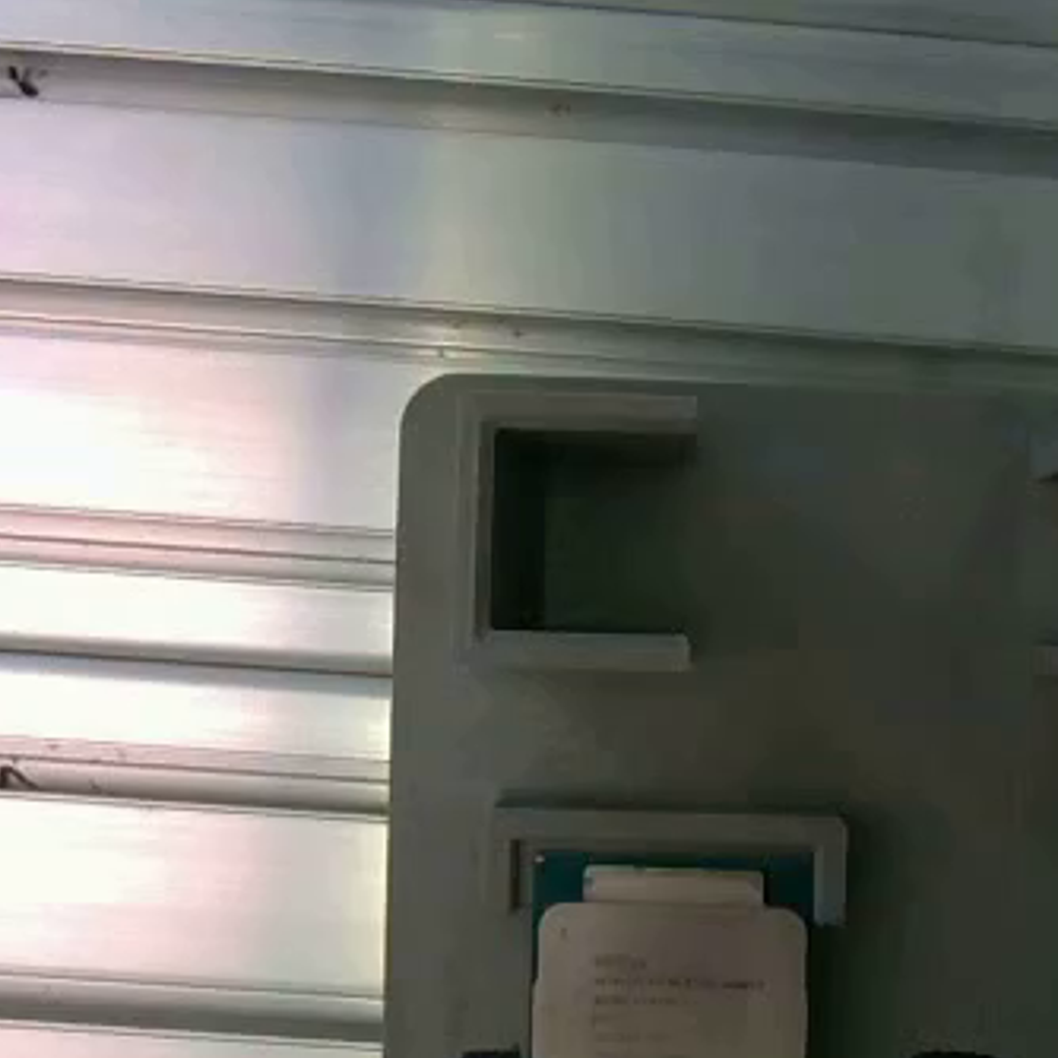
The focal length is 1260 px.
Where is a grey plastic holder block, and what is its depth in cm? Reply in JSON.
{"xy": [565, 470], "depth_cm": 20.9}
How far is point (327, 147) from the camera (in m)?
0.215
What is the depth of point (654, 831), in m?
0.200
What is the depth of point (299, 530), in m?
0.216
